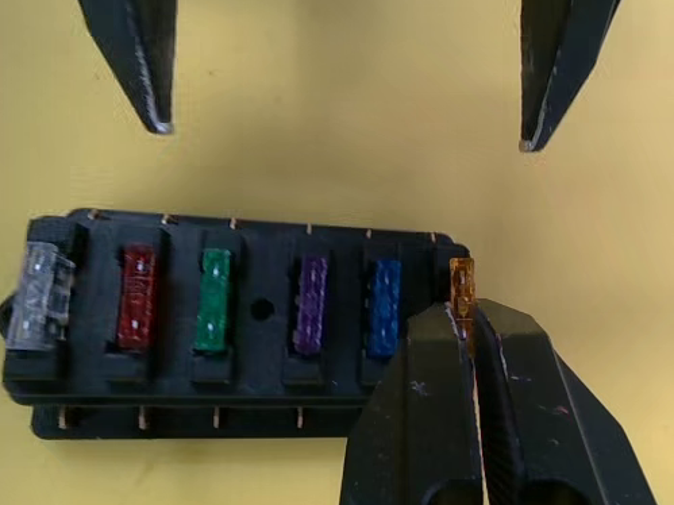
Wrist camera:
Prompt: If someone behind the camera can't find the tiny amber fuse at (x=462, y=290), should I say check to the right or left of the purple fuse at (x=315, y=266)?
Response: right

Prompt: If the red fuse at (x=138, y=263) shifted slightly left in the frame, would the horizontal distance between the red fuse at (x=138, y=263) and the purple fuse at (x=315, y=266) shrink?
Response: no

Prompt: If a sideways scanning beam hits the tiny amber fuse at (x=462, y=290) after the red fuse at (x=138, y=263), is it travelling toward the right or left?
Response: right

